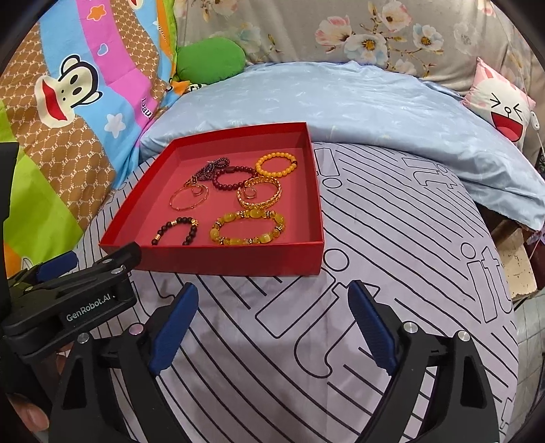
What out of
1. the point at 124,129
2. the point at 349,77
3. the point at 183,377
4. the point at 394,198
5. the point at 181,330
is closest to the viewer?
the point at 181,330

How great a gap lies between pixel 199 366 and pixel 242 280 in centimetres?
9.1

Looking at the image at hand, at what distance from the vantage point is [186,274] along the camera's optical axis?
20.2 cm

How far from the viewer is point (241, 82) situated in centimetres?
64.5

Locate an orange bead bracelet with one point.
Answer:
(276,163)

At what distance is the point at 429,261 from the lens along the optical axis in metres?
0.18

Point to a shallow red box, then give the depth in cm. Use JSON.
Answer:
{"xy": [238, 258], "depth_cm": 16.9}

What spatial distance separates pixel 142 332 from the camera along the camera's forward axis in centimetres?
6.2

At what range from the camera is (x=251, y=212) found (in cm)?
23.9

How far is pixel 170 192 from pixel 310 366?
300 mm

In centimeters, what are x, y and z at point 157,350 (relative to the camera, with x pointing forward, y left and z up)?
(5.8, 4.1, -4.3)

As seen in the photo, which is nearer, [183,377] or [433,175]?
[183,377]

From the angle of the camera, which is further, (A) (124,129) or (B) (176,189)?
(A) (124,129)

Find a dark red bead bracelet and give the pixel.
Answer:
(230, 179)

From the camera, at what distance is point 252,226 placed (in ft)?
0.76

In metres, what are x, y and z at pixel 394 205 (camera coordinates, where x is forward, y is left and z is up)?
(0.231, -0.150, 0.029)

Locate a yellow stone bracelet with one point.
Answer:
(246, 226)

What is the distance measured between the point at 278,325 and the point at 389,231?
0.15 metres

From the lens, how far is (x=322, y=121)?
1.101ft

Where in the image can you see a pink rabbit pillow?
(501, 109)

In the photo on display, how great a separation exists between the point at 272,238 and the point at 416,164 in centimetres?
27.8

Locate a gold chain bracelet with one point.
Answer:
[260,194]

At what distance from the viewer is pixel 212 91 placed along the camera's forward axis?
1.986 feet
